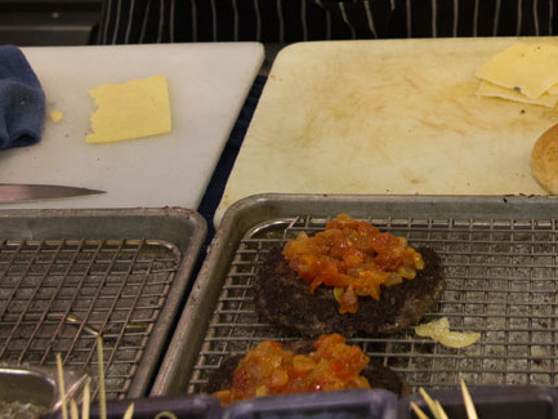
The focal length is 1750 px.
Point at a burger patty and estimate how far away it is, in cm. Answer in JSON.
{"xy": [369, 373], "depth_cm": 95.8}
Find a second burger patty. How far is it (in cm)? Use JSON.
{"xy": [324, 303], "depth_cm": 100.0}
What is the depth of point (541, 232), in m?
1.077
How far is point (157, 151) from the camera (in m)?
1.236
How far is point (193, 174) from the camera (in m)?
1.206
